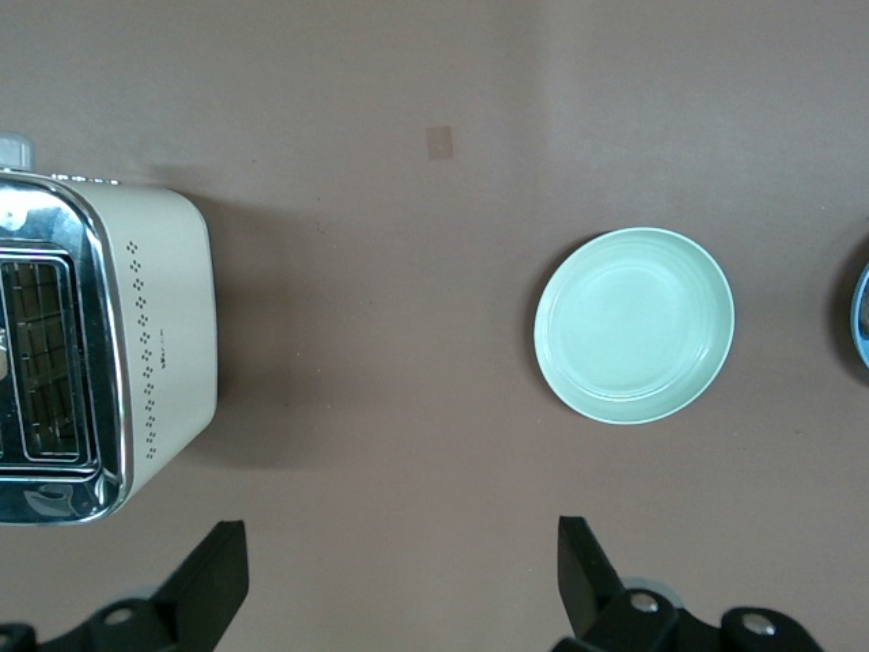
1. Using camera axes x right, y down, z forward, what displacement in meters would take the gripper's fingertips to the toaster?
(-0.210, -0.066, 0.186)
